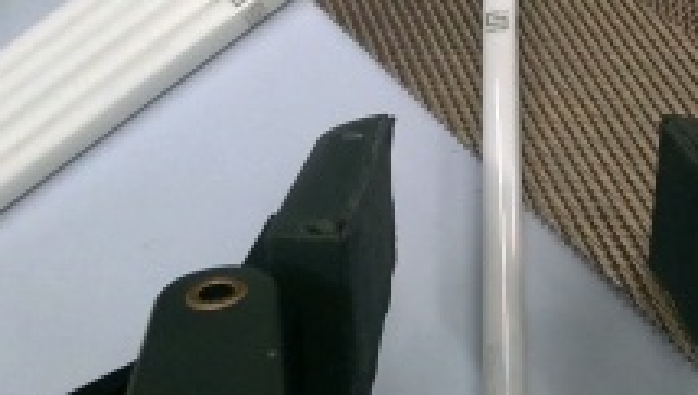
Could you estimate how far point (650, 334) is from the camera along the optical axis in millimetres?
108

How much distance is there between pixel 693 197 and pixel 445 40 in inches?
3.02

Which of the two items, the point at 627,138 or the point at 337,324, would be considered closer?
the point at 337,324

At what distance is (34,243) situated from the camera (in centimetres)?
14.6

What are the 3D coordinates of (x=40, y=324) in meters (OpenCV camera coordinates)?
(-0.053, 0.022, 0.137)

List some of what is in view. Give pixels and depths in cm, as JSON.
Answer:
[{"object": "single white chopstick", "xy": [500, 164], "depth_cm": 12.5}]

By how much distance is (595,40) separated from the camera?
0.136 metres

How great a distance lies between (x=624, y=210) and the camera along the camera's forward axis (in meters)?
0.118

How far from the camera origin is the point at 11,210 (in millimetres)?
151

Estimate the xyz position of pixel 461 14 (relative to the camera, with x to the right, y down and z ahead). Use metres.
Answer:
(0.024, -0.039, 0.147)

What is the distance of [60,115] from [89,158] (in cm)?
1.0

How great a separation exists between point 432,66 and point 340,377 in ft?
0.271

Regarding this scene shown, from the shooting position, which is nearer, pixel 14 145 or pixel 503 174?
pixel 503 174

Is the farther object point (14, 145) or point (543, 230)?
point (14, 145)

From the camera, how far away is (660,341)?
0.108 metres

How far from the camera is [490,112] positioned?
0.425 ft

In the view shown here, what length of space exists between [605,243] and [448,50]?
0.170 feet

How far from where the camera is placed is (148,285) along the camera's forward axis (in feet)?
0.444
